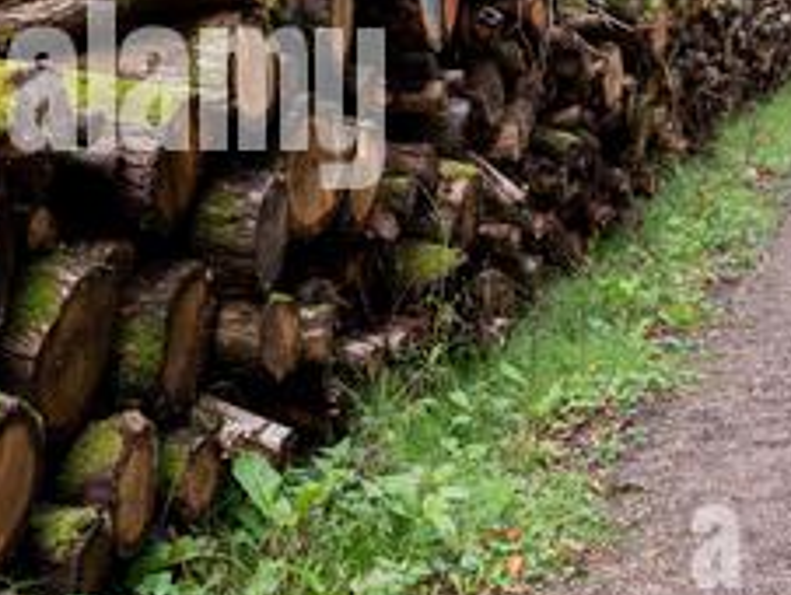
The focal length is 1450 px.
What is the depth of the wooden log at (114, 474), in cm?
402.3
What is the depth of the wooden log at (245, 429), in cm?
469.9
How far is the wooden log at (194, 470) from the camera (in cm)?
437.5
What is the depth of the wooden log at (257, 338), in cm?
473.8
